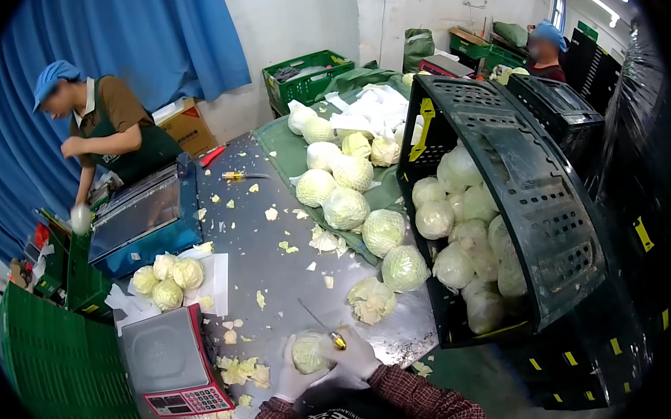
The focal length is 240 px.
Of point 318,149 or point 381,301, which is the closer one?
point 381,301

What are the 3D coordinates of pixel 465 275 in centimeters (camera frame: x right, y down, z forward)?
(32.5, 16.7, 51.7)

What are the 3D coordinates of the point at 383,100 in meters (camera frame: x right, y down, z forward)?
(0.206, -0.461, 0.925)

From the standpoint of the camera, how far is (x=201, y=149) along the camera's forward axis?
1.46 m

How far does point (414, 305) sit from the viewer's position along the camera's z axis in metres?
0.58

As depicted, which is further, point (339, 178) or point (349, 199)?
point (339, 178)

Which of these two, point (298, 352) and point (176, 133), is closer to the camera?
point (298, 352)

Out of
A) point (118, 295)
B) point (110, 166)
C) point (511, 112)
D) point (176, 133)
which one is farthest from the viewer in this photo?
point (176, 133)

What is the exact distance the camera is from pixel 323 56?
5.427 feet

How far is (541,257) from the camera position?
23.7 centimetres

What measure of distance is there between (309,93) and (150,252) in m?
1.39

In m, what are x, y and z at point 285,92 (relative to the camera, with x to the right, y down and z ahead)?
(-0.322, -0.770, 1.413)

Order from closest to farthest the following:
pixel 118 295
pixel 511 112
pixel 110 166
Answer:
1. pixel 511 112
2. pixel 118 295
3. pixel 110 166

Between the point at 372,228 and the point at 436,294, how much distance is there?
0.881 ft

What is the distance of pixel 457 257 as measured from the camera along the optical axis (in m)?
0.51

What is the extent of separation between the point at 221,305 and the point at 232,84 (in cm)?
145.9

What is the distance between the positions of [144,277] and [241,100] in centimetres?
150.9

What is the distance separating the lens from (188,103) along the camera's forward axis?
1.24 m

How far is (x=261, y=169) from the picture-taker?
0.87 metres

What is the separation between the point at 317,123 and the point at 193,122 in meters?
1.00

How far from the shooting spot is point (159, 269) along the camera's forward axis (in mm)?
557

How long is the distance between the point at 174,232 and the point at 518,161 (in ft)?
3.10

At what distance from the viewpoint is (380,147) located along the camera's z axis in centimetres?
77.4
